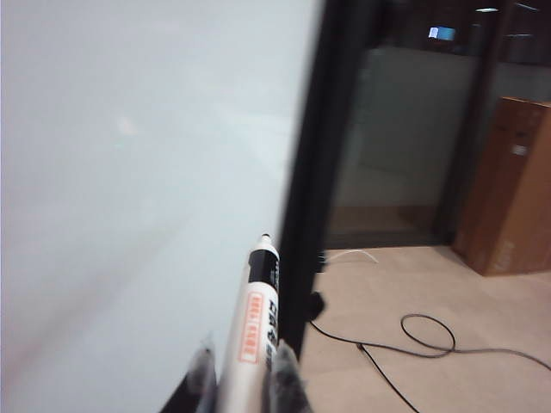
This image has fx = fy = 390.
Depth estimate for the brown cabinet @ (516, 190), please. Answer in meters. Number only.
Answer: 2.336
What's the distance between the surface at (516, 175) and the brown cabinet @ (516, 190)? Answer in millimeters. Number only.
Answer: 89
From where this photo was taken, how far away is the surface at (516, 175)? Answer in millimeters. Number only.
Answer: 2352
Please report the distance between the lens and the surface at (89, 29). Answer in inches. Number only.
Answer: 9.2
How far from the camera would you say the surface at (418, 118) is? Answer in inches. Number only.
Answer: 95.8
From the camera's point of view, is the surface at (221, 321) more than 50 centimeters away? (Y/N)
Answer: N
